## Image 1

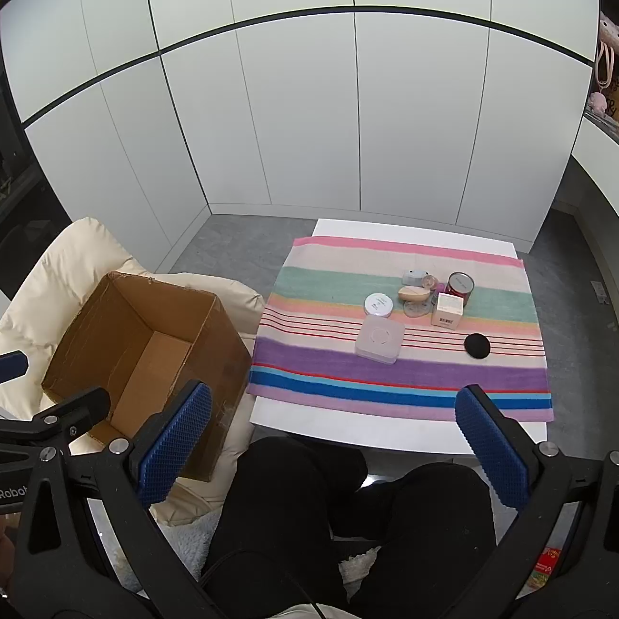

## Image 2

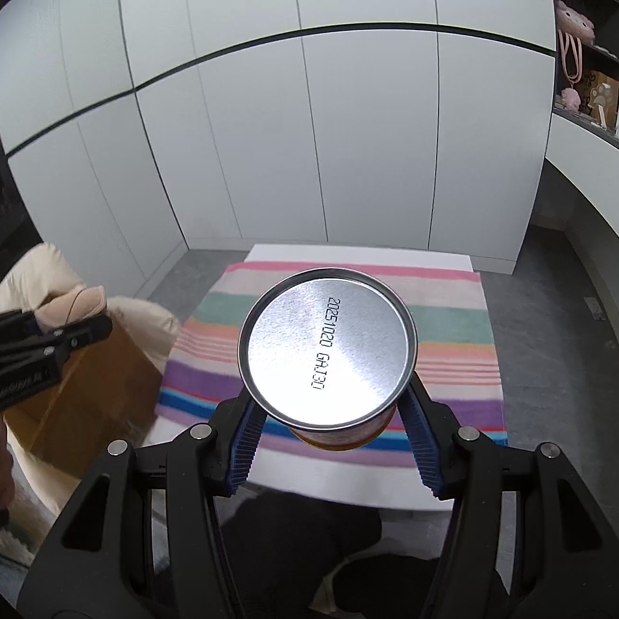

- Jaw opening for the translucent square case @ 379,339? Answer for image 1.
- About 7.9cm, judging by the image.
